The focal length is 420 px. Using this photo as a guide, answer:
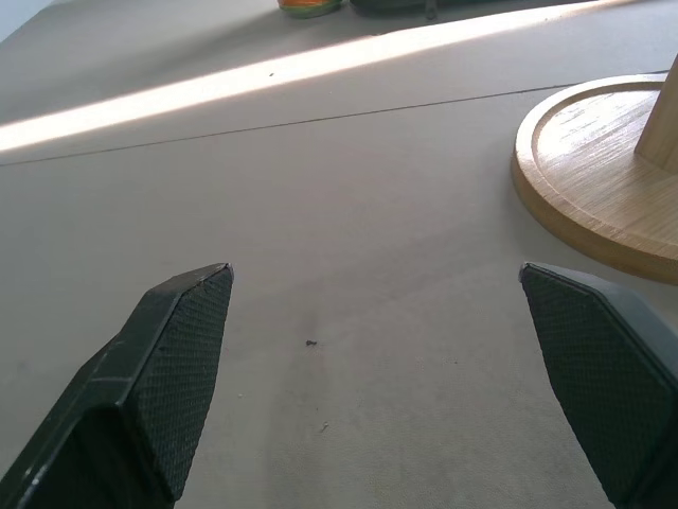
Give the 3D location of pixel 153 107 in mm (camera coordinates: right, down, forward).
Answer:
(-156, -124, 347)

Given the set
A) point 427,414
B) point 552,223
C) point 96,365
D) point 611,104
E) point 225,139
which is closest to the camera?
point 96,365

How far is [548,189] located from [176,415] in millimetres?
175

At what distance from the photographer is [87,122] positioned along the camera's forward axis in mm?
354

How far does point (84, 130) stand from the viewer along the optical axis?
344 mm

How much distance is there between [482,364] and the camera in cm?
14.7

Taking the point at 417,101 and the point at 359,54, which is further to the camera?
the point at 359,54

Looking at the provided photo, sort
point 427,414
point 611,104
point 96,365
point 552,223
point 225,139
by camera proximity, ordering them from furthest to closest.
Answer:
point 225,139
point 611,104
point 552,223
point 427,414
point 96,365

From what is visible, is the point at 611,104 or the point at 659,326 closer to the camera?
the point at 659,326

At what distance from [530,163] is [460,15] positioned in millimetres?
232

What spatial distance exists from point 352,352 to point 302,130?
16.9 centimetres

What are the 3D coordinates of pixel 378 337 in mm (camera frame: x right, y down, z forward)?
(15, 32, 162)

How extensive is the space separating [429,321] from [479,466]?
0.05 meters

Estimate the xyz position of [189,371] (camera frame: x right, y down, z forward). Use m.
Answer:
(-0.027, 0.021, 0.074)

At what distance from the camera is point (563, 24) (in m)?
0.32

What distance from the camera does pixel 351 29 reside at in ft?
1.26

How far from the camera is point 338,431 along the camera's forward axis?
0.14 m

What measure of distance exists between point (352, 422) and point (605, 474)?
0.280ft

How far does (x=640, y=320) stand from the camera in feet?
0.22

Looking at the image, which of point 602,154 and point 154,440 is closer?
point 154,440

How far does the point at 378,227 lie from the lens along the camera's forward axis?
20.2 centimetres

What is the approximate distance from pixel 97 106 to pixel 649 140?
1.347ft

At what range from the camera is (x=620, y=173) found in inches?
7.41
